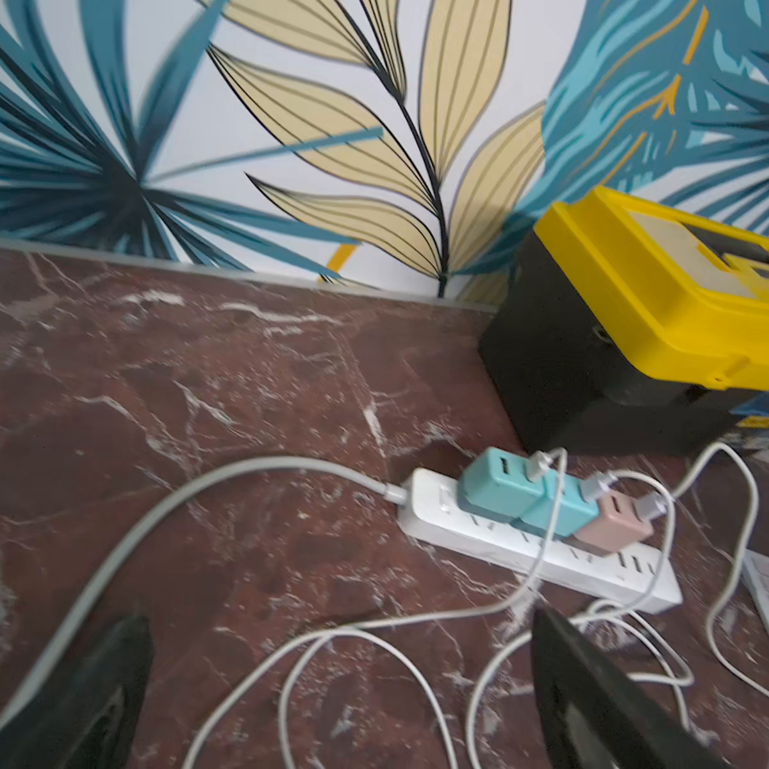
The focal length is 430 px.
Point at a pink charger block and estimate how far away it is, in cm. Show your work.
Position in the image: (618, 527)
Endpoints: (596, 554), (634, 504)
Apparent span = √((634 - 596)² + (554 - 504)²) = 63 px
Actual span ≈ 4.5 cm
Depth = focal length · actual span / apparent span = 430 · 4.5 / 63 = 30.7 cm
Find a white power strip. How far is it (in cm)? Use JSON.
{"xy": [614, 578], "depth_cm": 32.0}
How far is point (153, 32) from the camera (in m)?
0.312
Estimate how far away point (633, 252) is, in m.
0.311
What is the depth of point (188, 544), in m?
0.266
